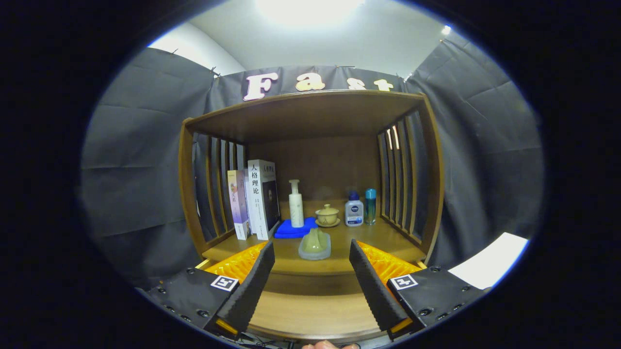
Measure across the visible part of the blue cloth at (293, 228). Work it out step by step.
Physical span ~ 12.6 cm
Edges: (276, 230), (317, 226)
Apparent span = sqrt((317 - 276)**2 + (230 - 226)**2) = 41 px
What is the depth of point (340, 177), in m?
0.594
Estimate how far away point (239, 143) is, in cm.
54.8
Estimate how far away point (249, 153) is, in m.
0.610
